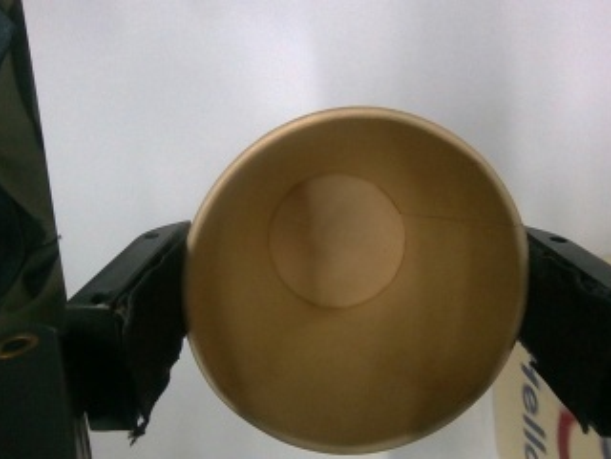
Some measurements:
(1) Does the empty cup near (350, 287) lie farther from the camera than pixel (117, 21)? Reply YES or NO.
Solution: NO
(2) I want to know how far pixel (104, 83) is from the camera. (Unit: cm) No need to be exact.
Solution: It's roughly 24 centimeters from the lens.
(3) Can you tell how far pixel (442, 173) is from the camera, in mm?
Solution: Pixel (442, 173) sits about 91 millimeters away.
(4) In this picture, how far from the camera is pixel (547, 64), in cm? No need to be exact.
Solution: Pixel (547, 64) sits about 25 centimeters away.
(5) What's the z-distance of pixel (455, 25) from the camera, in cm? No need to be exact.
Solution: The depth is 24 centimeters.
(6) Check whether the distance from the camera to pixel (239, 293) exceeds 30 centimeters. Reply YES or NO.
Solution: NO
